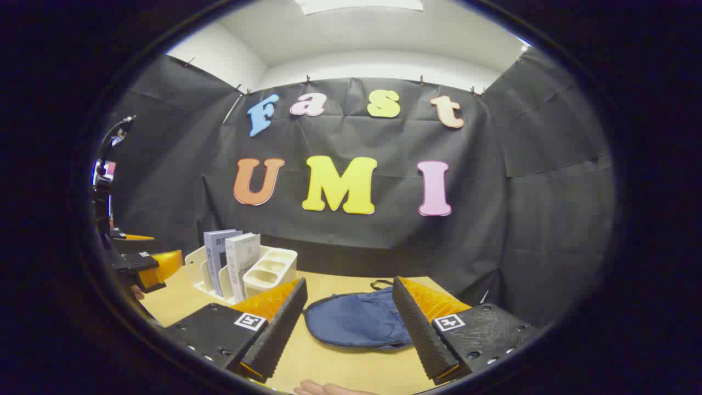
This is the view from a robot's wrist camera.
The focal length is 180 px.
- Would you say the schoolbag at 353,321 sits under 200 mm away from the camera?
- No
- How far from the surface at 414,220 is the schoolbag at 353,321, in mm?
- roughly 571 mm
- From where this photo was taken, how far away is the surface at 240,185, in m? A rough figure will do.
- 0.91 m.
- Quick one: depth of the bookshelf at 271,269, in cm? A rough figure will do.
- Close to 48 cm.
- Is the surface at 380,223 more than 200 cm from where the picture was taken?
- No
